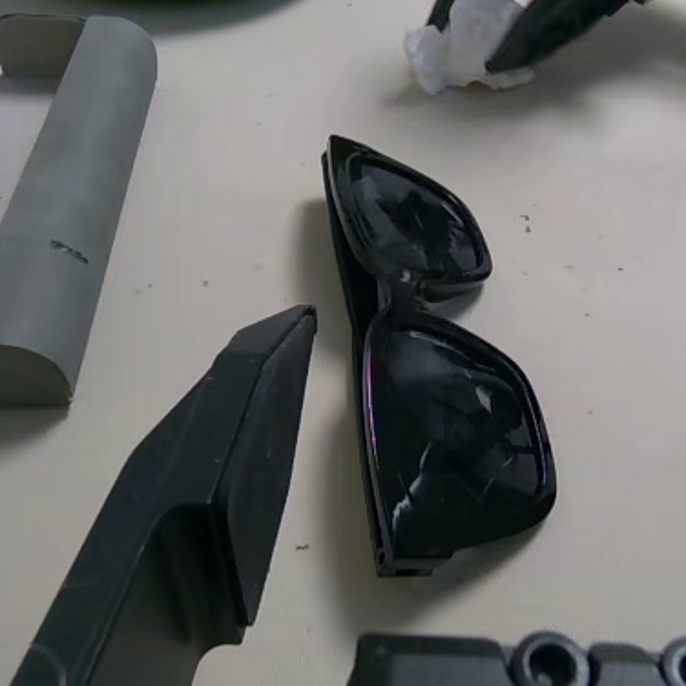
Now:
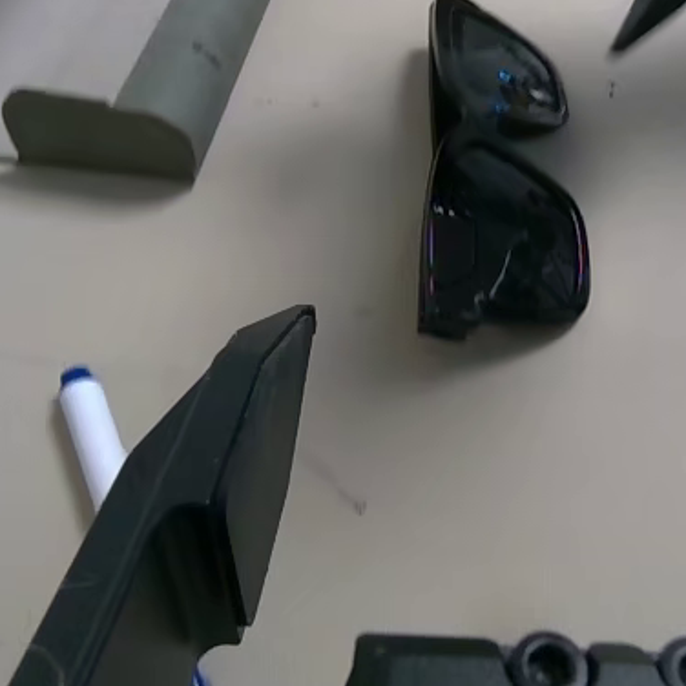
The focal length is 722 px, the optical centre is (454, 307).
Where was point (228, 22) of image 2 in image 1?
[91, 206]
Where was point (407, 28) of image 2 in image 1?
[293, 179]
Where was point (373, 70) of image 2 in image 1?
[266, 233]
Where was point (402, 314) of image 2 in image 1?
[348, 542]
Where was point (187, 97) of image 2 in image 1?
[49, 311]
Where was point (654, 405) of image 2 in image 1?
[649, 602]
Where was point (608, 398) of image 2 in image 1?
[599, 603]
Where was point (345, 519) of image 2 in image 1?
out of view
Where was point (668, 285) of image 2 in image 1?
[632, 446]
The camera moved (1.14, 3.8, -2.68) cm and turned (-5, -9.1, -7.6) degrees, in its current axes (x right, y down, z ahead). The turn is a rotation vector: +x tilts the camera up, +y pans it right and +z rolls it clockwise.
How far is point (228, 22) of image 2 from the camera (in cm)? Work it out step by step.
Match in image 1: (91, 206)
Lens distortion: small
Without the rotation = (91, 206) rotated by (5, 9.1, 7.6) degrees = (239, 111)
Parallax in y = 111 - 22 = 89 px
Pixels from centre = 111 - 307 = -196 px
Depth = (focal length * move down - pixels from centre * move ahead) / parallax = (722 * 3.8 - (-196) * (-2.68)) / 89 = (2743.6 - 525.28) / 89 = 2218.32 / 89 = 24.9 cm
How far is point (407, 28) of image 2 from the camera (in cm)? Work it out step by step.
Match in image 1: (293, 179)
Lens distortion: small
Without the rotation = (293, 179) rotated by (5, 9.1, 7.6) degrees = (430, 103)
Parallax in y = 103 - 28 = 75 px
Pixels from centre = 103 - 307 = -204 px
Depth = (focal length * move down - pixels from centre * move ahead) / parallax = (722 * 3.8 - (-204) * (-2.68)) / 75 = (2743.6 - 546.72) / 75 = 2196.88 / 75 = 29.3 cm
